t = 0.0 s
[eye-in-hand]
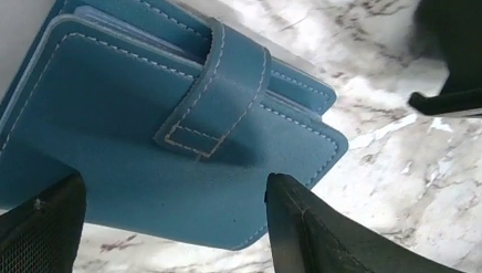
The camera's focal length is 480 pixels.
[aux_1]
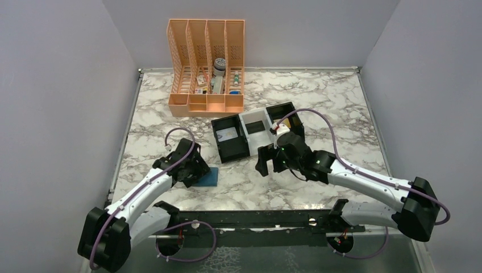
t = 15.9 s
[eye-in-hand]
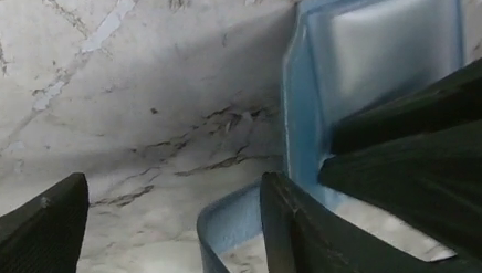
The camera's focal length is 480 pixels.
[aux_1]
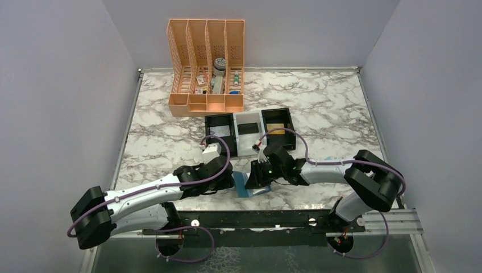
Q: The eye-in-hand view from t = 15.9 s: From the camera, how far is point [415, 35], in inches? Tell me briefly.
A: Estimated at 8.5 inches.
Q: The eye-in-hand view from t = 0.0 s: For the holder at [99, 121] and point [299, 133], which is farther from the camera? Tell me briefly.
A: Looks like point [299, 133].
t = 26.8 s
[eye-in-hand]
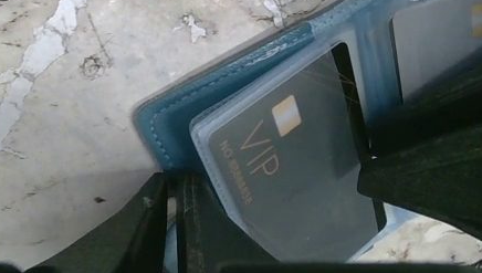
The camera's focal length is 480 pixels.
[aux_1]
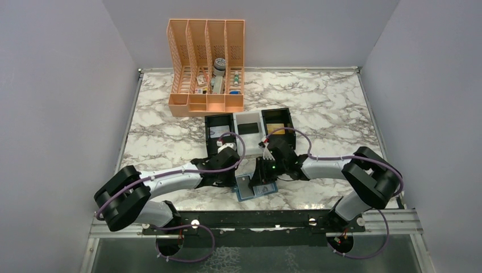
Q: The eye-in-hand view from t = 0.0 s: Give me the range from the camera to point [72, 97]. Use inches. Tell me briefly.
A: Around 4.6 inches.
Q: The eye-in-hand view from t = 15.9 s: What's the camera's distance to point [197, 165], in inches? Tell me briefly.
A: Roughly 8.1 inches.
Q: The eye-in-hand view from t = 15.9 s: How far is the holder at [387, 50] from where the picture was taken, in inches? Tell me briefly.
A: 8.4 inches from the camera.
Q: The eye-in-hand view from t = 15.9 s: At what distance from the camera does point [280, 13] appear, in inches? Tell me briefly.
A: 7.8 inches or so.
